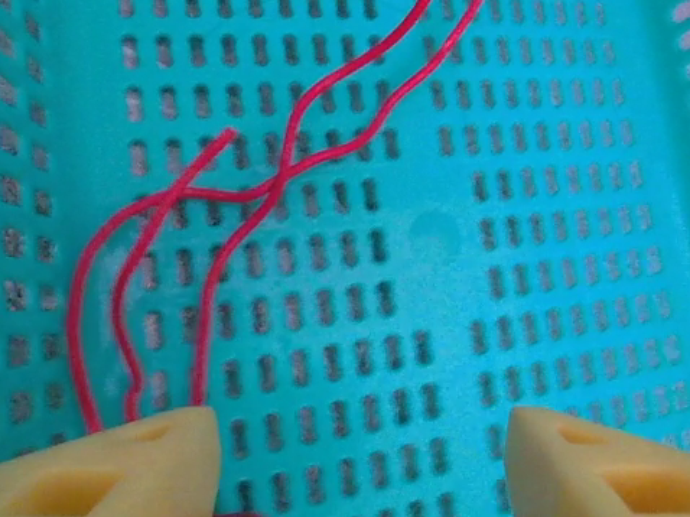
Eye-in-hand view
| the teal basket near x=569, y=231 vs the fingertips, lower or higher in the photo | higher |
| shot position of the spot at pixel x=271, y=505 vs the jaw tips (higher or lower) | lower |
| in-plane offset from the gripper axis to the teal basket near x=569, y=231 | 7.8 cm to the right, 2.2 cm down |
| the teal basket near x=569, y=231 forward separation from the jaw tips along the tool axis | 12.3 cm |
